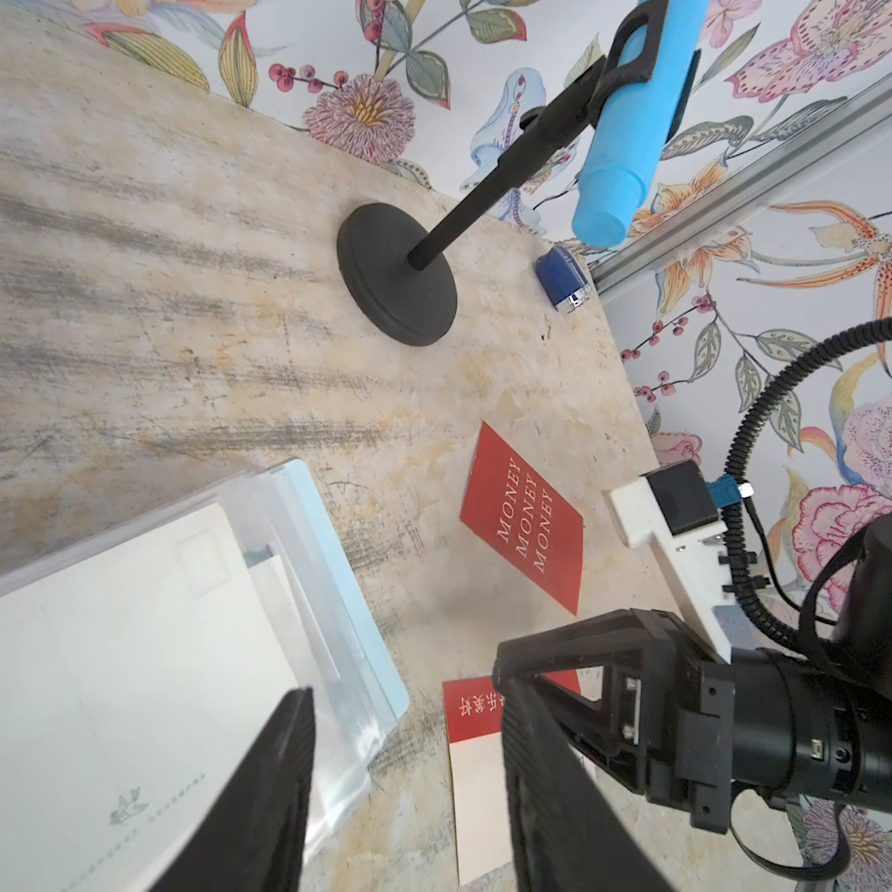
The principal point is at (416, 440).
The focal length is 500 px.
Q1. Locate the blue cylinder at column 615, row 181 in 3D relative to the camera. Output x, y, z in millimeters, where the axes are x right, y down, z forward.
A1. (88, -103, 218)

Q2. State the position of the red-and-white card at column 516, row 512 relative to the fingertips of the gripper as x, y, z values in millimeters, with the camera axes being x right, y down, z forward.
A2. (83, 8, 307)

